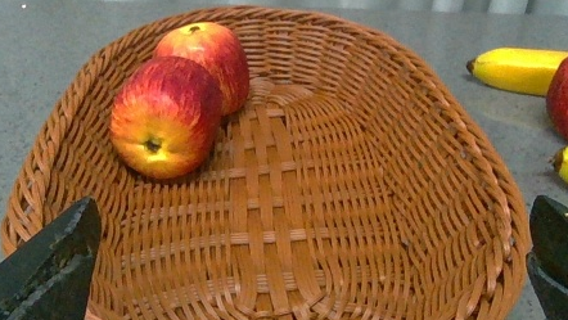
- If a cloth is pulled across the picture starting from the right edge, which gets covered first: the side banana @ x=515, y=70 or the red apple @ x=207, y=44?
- the side banana
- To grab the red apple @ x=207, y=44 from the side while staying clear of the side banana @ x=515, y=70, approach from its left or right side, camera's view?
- left
